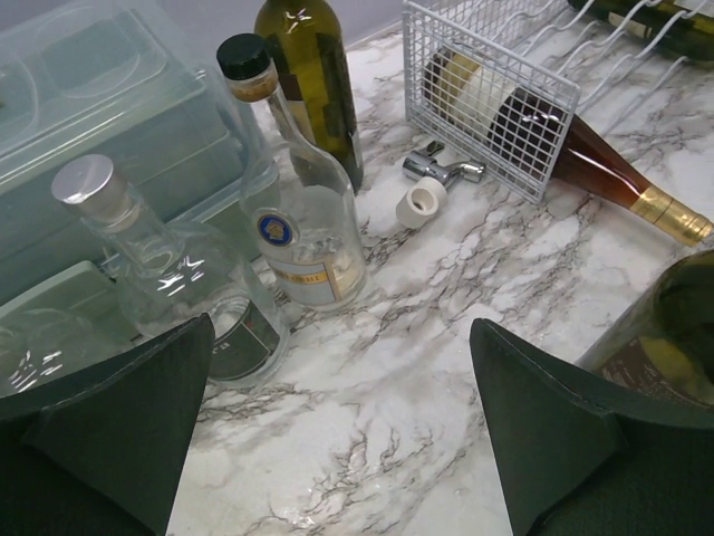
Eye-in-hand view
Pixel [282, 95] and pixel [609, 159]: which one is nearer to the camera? pixel [282, 95]
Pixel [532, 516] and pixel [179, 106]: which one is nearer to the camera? pixel [532, 516]
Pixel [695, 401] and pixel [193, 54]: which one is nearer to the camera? pixel [695, 401]
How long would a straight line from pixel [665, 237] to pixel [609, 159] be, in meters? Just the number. 0.10
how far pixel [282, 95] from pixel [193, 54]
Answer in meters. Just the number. 0.11
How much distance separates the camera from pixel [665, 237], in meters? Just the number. 0.43
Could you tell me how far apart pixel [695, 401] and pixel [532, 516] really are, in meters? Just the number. 0.17
